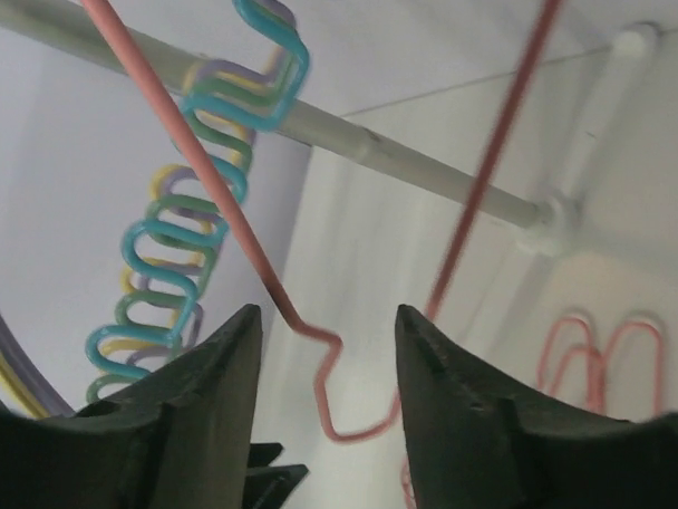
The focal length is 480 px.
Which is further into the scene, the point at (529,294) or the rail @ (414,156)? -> The farther one is the point at (529,294).
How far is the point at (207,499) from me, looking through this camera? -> Around 3.2 inches.
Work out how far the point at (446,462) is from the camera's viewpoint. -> Roughly 3.3 inches from the viewpoint.
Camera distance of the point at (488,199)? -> The point at (488,199) sits about 15.6 inches away.
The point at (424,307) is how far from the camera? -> Looks like 22.8 inches.
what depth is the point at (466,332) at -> 20.4 inches.
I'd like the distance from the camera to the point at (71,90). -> About 29.2 inches.
